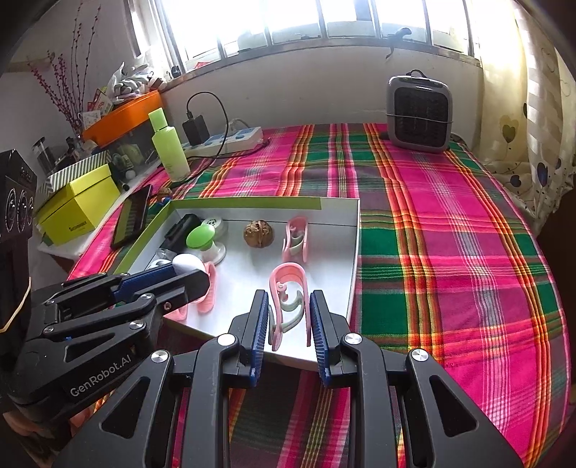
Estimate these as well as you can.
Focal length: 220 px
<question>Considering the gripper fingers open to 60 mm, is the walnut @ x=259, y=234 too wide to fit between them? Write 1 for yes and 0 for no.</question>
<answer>0</answer>
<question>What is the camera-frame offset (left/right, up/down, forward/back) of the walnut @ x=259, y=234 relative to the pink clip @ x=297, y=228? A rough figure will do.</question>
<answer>Left: 36 mm, then down: 6 mm, then back: 0 mm.</answer>
